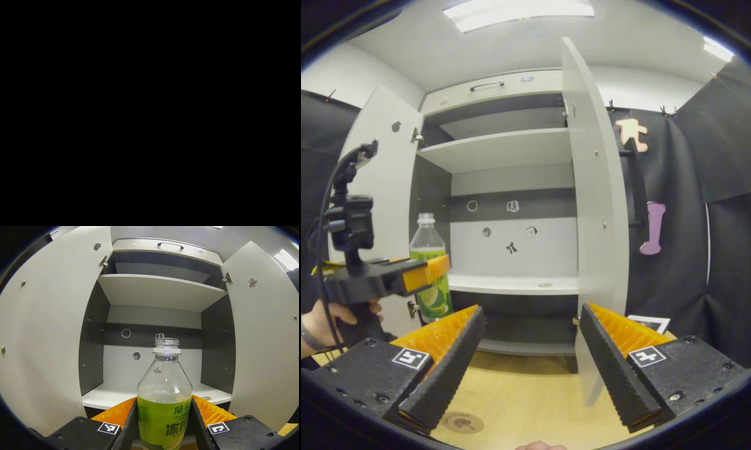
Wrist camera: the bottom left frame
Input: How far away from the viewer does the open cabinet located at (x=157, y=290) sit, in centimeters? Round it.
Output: 42 cm
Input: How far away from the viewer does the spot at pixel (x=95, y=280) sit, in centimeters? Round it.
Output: 29 cm
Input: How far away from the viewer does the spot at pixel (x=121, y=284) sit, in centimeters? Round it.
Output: 38 cm
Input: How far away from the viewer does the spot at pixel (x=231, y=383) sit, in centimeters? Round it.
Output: 30 cm
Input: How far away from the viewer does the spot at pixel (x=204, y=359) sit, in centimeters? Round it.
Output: 52 cm
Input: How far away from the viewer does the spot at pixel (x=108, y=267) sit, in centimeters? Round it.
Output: 34 cm
